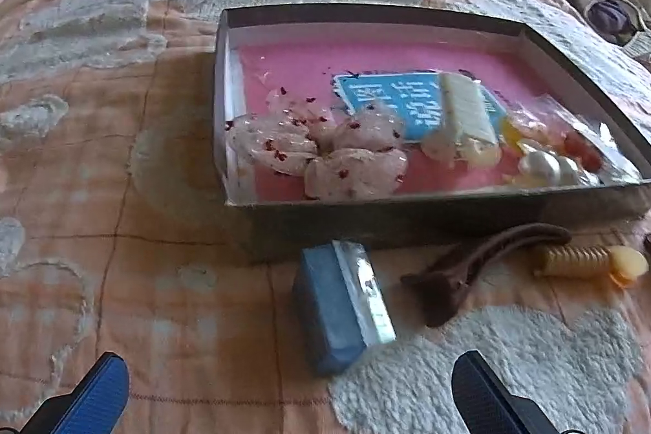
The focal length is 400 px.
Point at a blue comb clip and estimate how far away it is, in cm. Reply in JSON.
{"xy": [341, 299], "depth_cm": 13.9}
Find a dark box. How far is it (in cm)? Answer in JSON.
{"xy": [450, 218], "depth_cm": 17.0}
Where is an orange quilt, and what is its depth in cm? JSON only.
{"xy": [30, 257], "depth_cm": 17.9}
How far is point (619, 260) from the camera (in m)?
0.17
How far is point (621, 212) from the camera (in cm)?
19.4
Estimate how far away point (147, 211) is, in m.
0.20
